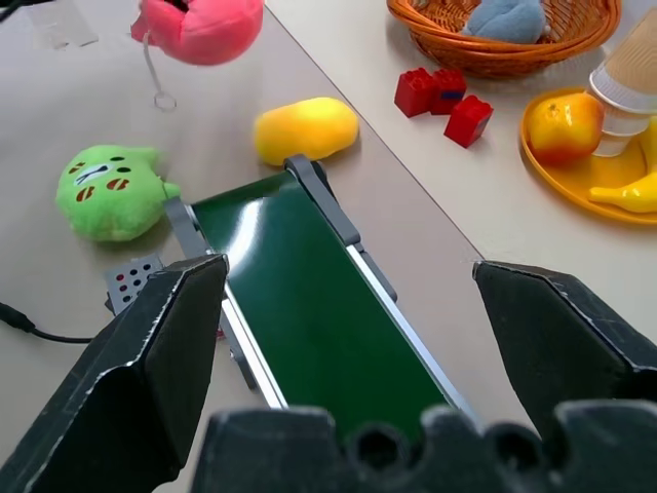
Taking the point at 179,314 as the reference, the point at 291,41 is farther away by 0.459 m.
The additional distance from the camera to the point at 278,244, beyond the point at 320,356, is 0.042 m.
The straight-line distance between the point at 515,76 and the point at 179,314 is 0.548 m.
